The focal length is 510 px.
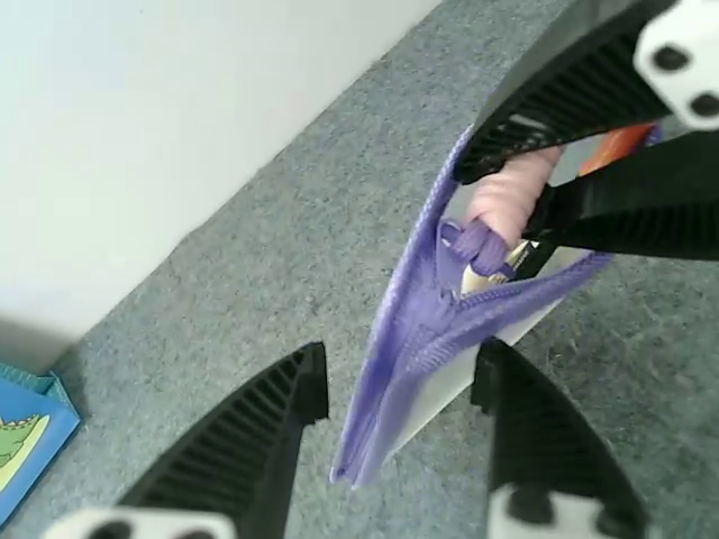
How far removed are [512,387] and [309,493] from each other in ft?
0.785

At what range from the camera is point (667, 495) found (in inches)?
9.75

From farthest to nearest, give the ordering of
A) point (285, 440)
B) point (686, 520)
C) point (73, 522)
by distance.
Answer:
point (686, 520) > point (285, 440) > point (73, 522)

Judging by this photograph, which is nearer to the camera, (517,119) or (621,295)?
(517,119)

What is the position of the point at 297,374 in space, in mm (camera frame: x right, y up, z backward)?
(-12, -26, -119)

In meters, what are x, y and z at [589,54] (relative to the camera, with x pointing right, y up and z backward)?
(0.039, 0.034, -0.084)

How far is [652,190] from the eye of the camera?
121mm

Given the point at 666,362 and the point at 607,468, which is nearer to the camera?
the point at 607,468

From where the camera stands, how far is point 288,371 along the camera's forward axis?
12.2cm

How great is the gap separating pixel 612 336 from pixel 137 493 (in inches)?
10.54

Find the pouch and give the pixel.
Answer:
(426, 320)

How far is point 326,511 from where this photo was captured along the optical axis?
297mm

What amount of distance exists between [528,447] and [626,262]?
24.6cm

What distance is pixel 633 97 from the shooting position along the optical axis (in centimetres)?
8.9

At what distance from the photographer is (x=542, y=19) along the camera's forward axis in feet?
1.291

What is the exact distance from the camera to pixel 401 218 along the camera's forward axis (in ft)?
1.206

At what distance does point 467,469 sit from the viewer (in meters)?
0.277

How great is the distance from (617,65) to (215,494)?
96mm
